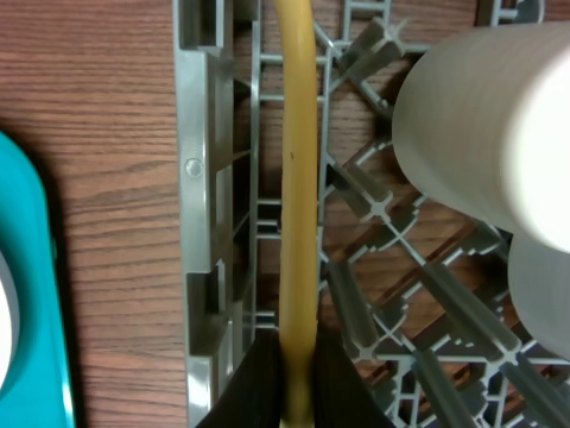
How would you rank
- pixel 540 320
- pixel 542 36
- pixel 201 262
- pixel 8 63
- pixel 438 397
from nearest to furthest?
pixel 542 36, pixel 201 262, pixel 540 320, pixel 438 397, pixel 8 63

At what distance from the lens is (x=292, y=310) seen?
3.40 inches

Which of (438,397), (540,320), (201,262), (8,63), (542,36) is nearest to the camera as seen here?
(542,36)

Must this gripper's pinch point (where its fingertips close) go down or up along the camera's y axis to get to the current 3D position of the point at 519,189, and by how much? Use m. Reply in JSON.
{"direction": "up", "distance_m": 0.040}

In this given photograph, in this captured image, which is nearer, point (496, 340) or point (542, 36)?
point (542, 36)

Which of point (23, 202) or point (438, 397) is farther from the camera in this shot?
point (23, 202)

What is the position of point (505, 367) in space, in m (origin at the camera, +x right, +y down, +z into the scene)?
(0.127, 0.089, 0.217)

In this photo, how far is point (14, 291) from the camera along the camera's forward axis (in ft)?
0.732

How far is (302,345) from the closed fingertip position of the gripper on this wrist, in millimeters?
12

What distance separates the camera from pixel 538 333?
0.566 ft

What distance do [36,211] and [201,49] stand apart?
0.160 m

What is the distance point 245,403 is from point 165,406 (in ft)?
0.736

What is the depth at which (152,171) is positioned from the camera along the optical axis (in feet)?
0.716

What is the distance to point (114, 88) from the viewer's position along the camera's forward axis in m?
0.209

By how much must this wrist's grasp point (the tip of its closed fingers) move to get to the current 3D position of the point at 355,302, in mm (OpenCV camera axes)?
(28, 3, 70)

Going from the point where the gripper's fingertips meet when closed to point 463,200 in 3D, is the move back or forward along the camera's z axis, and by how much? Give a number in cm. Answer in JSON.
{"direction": "forward", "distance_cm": 3.2}

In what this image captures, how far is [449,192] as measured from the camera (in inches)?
5.29

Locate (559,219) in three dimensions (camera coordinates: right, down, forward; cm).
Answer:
(6.8, 0.1, 9.3)

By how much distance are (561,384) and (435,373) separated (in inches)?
3.52

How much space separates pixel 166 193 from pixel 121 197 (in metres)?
0.026

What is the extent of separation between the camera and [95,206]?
0.733ft

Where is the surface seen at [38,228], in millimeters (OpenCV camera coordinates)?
(-136, 8, 215)

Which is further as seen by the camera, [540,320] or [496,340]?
[540,320]

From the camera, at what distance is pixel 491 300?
213mm

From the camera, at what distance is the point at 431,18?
7.72 inches

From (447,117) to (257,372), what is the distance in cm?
9.5

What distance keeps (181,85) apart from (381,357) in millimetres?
183
